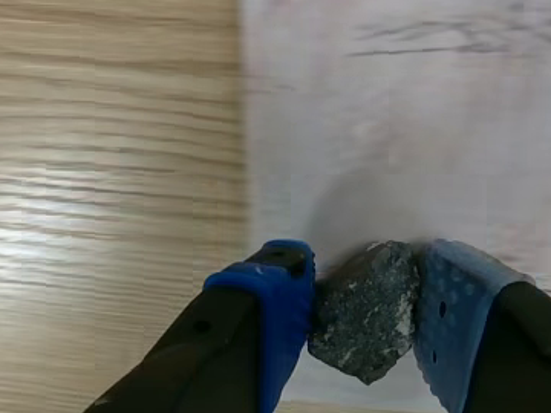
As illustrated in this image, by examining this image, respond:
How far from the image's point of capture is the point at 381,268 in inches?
4.80

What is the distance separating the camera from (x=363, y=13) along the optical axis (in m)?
0.098

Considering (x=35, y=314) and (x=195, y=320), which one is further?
(x=35, y=314)

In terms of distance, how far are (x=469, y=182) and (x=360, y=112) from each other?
0.89 inches

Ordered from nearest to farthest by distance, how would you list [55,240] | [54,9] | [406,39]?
1. [406,39]
2. [54,9]
3. [55,240]

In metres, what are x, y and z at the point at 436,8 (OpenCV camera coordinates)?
(0.025, -0.031, 0.096)

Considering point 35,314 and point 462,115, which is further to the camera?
point 35,314

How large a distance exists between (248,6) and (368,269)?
5.5 centimetres

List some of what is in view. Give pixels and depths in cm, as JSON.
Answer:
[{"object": "white streak plate", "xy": [446, 141], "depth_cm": 10.3}]

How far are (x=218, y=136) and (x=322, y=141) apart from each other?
2.6 centimetres

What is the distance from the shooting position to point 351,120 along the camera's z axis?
0.105 meters

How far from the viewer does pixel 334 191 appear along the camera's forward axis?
0.361ft

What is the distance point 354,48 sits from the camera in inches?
3.95

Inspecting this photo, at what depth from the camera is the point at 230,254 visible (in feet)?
0.438

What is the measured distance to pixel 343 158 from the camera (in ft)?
0.353

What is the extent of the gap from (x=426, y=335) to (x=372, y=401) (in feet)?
0.083

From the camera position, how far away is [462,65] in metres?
0.098

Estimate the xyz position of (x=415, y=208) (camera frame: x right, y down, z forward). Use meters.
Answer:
(0.025, 0.001, 0.109)
